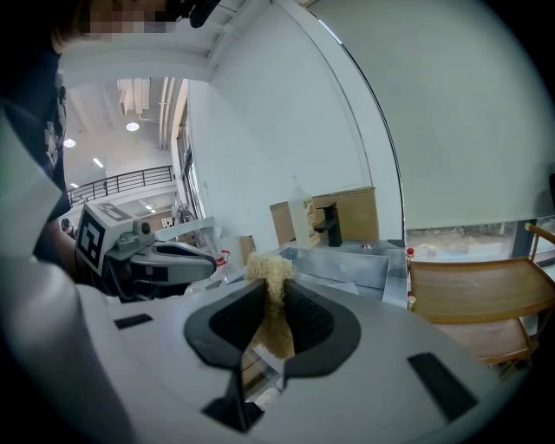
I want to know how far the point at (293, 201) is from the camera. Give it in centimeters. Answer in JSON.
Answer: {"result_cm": 52.7}
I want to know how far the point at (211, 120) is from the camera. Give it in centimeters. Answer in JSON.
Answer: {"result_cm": 126.5}
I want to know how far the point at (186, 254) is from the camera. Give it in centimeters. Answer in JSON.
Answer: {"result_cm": 16.7}
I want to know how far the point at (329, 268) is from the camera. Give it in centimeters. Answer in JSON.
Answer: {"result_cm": 47.7}
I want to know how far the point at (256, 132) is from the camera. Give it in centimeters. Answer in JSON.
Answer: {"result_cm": 82.1}
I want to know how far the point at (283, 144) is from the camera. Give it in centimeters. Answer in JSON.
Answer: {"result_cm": 69.7}
